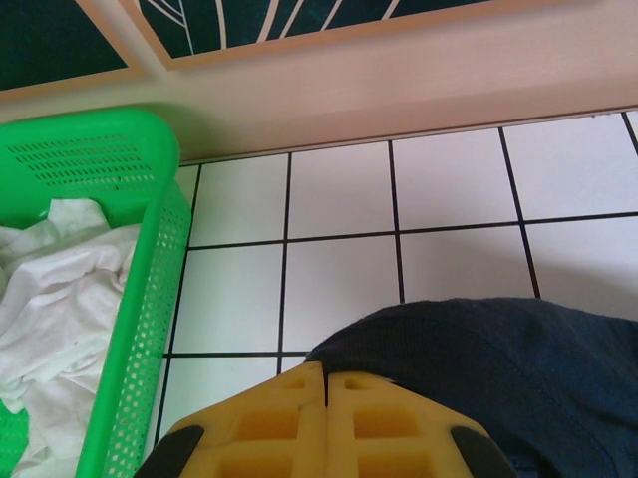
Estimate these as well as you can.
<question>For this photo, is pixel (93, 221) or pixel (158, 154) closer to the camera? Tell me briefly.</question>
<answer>Pixel (158, 154) is the nearer one.</answer>
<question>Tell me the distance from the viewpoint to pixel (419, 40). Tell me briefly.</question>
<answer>Depth: 298 mm.</answer>
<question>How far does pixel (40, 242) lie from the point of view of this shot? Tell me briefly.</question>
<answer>I'd say 391 mm.</answer>
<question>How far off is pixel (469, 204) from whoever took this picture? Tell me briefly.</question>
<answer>Roughly 334 mm from the viewpoint.</answer>
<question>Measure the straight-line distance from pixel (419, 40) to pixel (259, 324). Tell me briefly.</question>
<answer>About 258 mm.</answer>
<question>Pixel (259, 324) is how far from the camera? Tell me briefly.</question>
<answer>About 332 mm.</answer>
